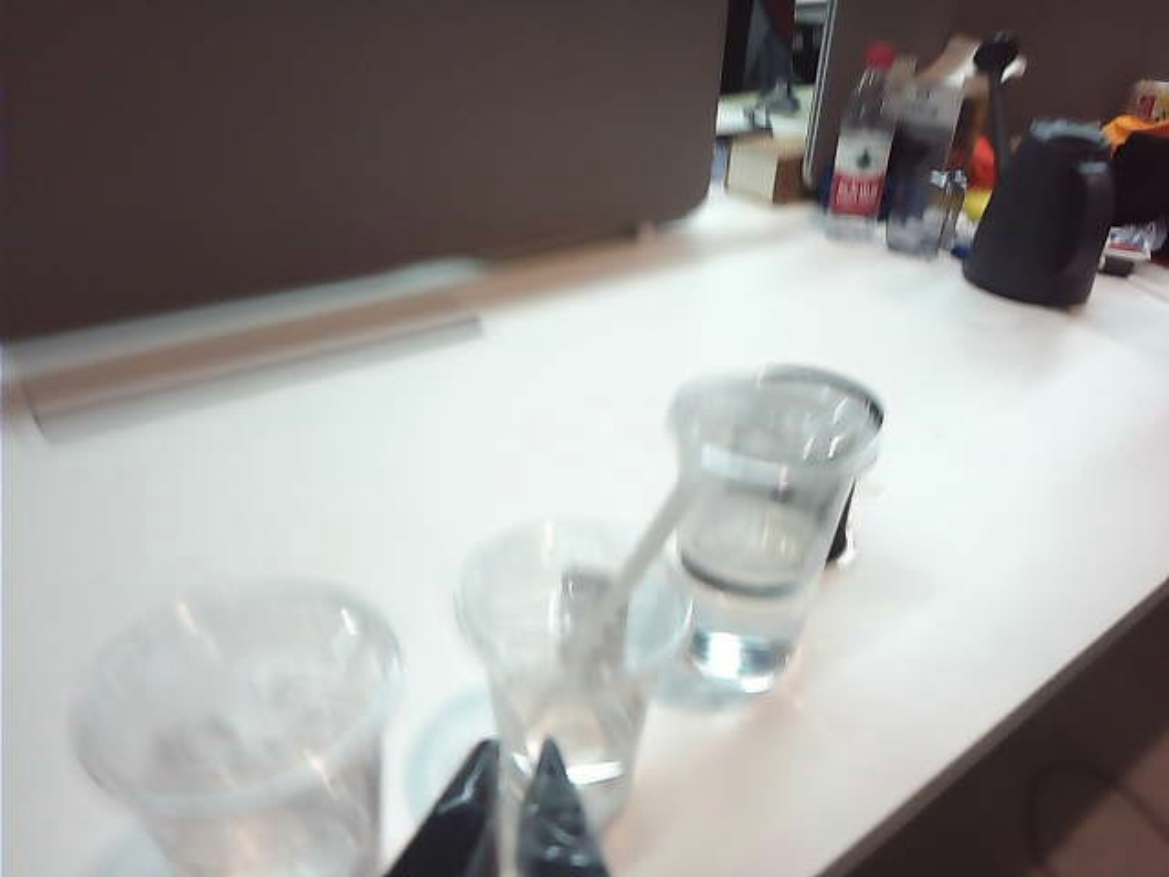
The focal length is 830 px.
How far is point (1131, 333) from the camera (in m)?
0.86
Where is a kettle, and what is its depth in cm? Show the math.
Position in the image: (1042, 209)
Endpoints: (1019, 302), (1073, 122)
Span in pixels = √((1073 - 1019)² + (302 - 122)²) = 188 px
Actual span ≈ 19.2 cm
Depth = focal length × actual span / span in pixels = 830 × 19.2 / 188 = 84.8 cm
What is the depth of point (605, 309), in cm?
87.1
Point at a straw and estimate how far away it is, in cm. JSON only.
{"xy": [640, 550], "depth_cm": 34.4}
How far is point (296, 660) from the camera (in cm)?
27.8
